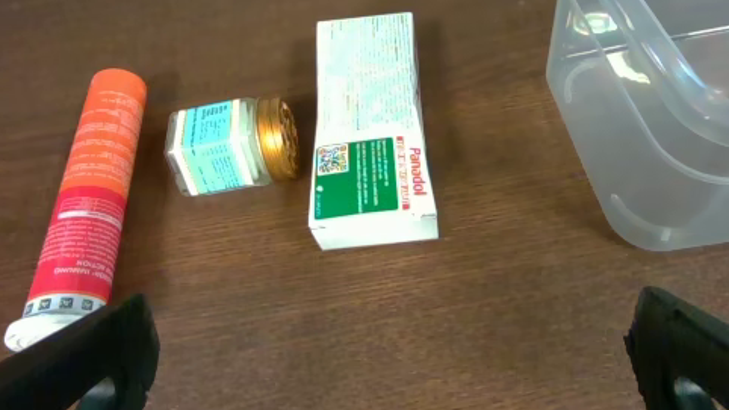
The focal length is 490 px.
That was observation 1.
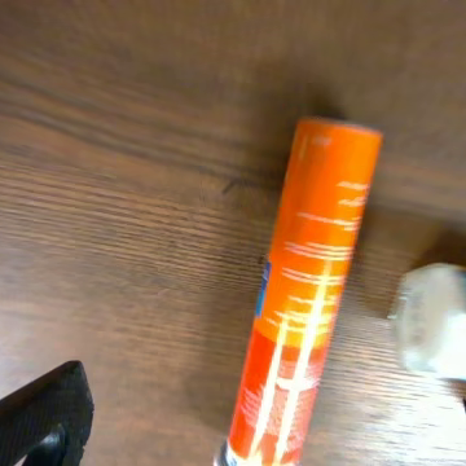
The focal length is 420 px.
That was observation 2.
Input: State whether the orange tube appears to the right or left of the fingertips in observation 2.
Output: right
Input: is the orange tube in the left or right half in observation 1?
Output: left
